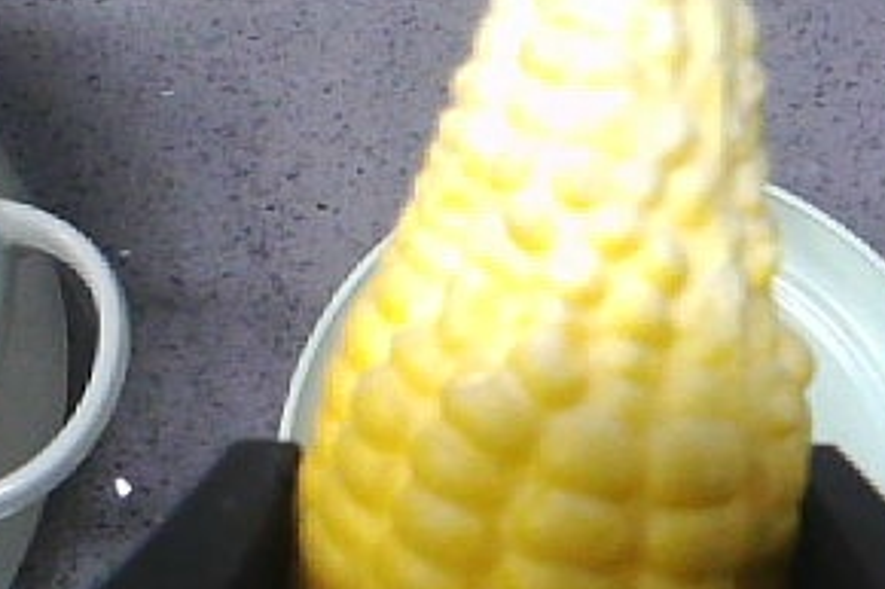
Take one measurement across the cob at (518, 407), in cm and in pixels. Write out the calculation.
Actual span ~ 3.4 cm
Edge pixels: (325, 394), (806, 428)
Span in pixels = sqrt((806 - 325)**2 + (428 - 394)**2) = 482 px
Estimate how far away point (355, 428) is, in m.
0.103
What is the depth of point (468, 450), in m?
0.096
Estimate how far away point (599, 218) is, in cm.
9.8
